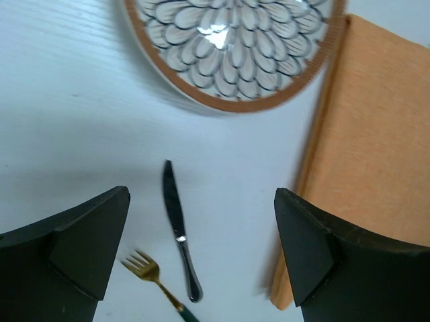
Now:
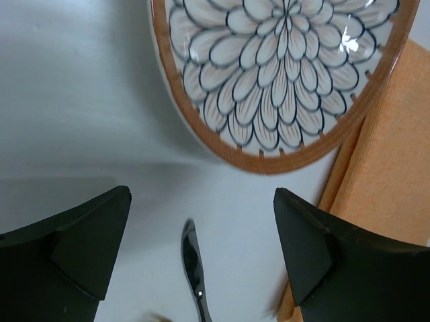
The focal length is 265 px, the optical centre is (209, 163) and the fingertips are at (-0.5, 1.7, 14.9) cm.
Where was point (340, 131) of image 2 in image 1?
[295, 88]
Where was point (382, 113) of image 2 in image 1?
[343, 80]
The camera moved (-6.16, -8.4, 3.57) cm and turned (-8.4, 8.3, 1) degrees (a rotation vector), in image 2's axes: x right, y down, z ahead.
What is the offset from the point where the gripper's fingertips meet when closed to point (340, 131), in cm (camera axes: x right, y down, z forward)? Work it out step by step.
Match in image 1: (295, 88)
Lens distortion: small
With the camera's turn undone = (295, 88) rotated by (8.4, -8.3, -1) degrees = (256, 46)
Shift in y = 46 - 131 = -85 px
Pixels from centre = 46 - 163 = -117 px
Depth = (focal length * move down - pixels from centre * move ahead) / shift = (265 * (-8.4) - (-117) * 3.57) / (-85) = (-2226 - (-417.69)) / (-85) = -1808.31 / (-85) = 21.3 cm
Right of the camera = (x - centre x) * depth / focal length = (340 - 209) * 21.3 / 265 = 10.5 cm
Down from the camera = (y - centre y) * depth / focal length = (131 - 163) * 21.3 / 265 = -2.6 cm
From the fingertips = (right, down, depth) - fingertips = (10.5, -2.6, 21.3) - (-0.5, 1.7, 14.9) = (11.0, -4.3, 6.4) cm
Would the fingertips close on that exact spot? no
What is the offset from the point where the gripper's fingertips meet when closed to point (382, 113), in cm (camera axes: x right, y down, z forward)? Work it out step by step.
Match in image 1: (343, 80)
Lens distortion: small
With the camera's turn undone = (343, 80) rotated by (8.4, -8.3, -1) degrees = (302, 40)
Shift in x = 302 - 382 = -80 px
Pixels from centre = 302 - 209 = 93 px
Depth = (focal length * move right - pixels from centre * move ahead) / shift = (265 * (-6.16) - 93 * 3.57) / (-80) = (-1632.4 - 332.01) / (-80) = -1964.41 / (-80) = 24.6 cm
Right of the camera ~ 16.3 cm
Down from the camera ~ -4.7 cm
From the fingertips = (right, down, depth) - fingertips = (16.3, -4.7, 24.6) - (-0.5, 1.7, 14.9) = (16.8, -6.4, 9.7) cm
Would the fingertips close on that exact spot? no
